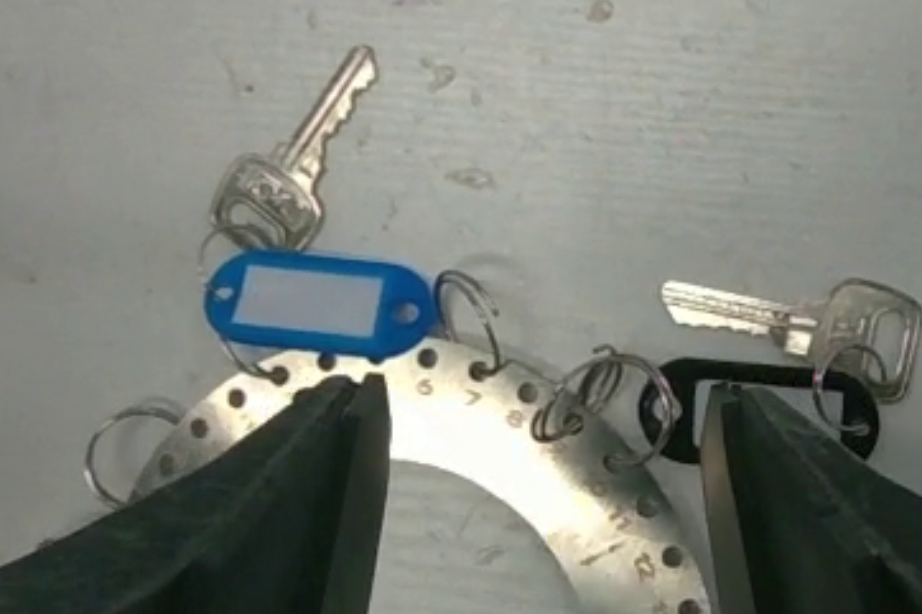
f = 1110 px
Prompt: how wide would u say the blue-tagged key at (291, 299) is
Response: 21 mm.

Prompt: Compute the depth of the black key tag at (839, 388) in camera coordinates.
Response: 225 mm.

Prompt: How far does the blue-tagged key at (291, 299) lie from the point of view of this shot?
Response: 237 mm.

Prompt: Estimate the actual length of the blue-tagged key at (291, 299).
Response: 50 mm.

